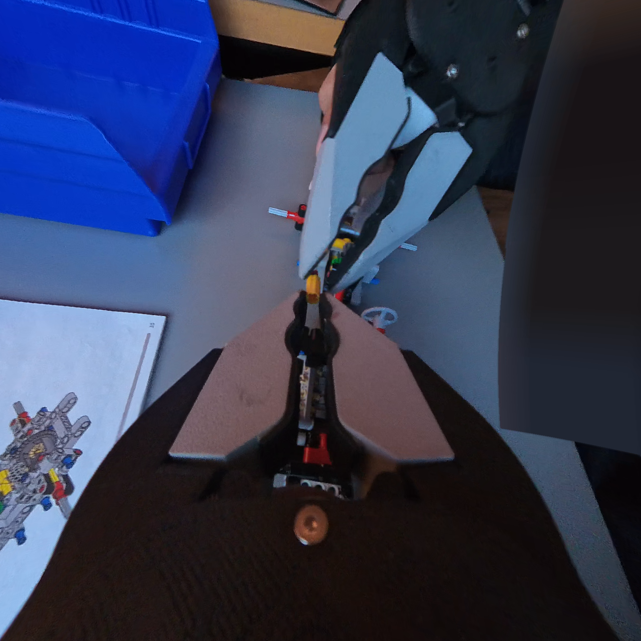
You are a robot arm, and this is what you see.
* **depth of the grey table located at [211, 257]:** 0.24 m.
* **depth of the open instruction booklet located at [43, 406]:** 0.17 m.
* **depth of the white wheel located at [379, 316]:** 0.20 m.
* **depth of the spot at [313, 375]:** 0.18 m.
* **depth of the blue bin located at [80, 88]:** 0.28 m.
* **depth of the spot at [123, 213]:** 0.20 m.
* **the spot at [423, 174] observed depth:** 0.15 m.
* **estimated depth of the spot at [471, 340]:** 0.25 m.
